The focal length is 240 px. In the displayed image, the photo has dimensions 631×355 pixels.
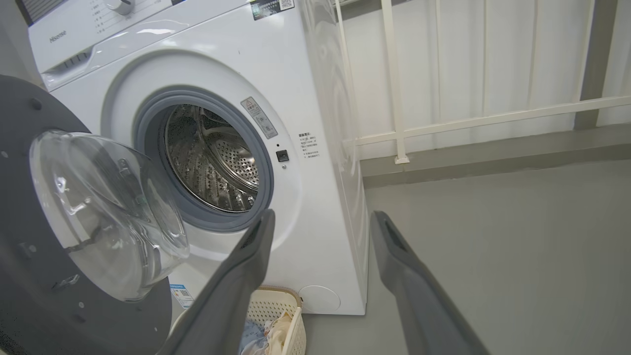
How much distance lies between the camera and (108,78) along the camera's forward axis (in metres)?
0.47

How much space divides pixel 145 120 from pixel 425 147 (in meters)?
1.22

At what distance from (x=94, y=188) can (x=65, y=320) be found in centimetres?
15.8

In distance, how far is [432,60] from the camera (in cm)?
108.4

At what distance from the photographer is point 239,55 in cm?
38.8

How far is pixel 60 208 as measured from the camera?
252 mm

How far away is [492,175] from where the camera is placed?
1.07 m

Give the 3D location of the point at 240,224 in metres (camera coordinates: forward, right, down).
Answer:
(0.572, -0.171, 0.110)

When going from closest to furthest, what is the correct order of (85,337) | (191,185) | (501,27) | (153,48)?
(85,337), (153,48), (191,185), (501,27)

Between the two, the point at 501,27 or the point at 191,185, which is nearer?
the point at 191,185

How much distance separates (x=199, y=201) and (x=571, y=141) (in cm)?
148.9

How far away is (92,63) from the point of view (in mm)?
462

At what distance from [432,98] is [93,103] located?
4.026 feet

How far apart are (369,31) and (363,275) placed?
1028 mm

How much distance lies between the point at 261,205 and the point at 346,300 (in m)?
0.30

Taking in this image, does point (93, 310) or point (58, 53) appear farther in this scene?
point (58, 53)

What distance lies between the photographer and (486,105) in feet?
3.58

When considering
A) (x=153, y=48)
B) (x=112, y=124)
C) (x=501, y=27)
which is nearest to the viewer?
(x=153, y=48)

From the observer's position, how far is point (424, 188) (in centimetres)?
110.6

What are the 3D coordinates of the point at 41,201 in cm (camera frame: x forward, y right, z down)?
(23.5, -27.4, 2.5)

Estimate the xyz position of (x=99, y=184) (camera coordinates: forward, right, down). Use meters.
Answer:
(0.315, -0.281, 0.009)

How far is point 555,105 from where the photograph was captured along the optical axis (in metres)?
1.03

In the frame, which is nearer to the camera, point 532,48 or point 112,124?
point 112,124
